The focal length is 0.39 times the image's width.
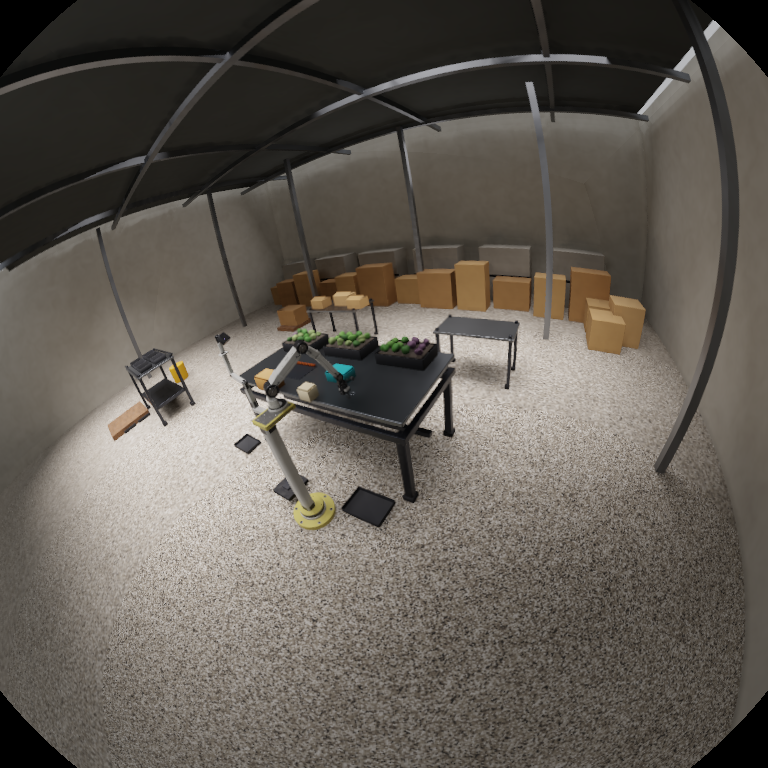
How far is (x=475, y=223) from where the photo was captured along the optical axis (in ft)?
19.845

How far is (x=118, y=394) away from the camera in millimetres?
5404

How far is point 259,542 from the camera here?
6.639 ft

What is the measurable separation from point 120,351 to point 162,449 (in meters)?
4.755

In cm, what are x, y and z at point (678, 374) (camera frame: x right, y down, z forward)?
(426.0, -13.7, 277.0)

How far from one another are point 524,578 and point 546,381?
96.80 inches

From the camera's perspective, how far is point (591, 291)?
4175 millimetres

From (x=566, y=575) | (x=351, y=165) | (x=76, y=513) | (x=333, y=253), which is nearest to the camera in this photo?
(x=566, y=575)

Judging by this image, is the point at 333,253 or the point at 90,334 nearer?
the point at 90,334

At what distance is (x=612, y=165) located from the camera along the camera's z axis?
3.602 m

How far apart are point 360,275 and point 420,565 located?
621.5cm

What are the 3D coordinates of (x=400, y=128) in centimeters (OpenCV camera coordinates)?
(32.7, -506.3, 433.2)

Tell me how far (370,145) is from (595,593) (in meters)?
9.179

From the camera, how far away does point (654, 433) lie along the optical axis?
7.022ft

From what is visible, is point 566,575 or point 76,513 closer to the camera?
point 566,575

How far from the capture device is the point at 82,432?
13.338 feet

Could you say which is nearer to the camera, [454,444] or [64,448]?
[454,444]

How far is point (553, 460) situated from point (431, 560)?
4.546ft

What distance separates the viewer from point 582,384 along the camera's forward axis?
308.0 cm

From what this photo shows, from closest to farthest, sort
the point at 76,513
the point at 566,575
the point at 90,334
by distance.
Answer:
the point at 566,575 → the point at 76,513 → the point at 90,334

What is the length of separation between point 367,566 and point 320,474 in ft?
3.453

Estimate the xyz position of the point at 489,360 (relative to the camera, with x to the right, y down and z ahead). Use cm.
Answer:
(145.8, -32.5, 391.2)

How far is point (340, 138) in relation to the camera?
5002mm
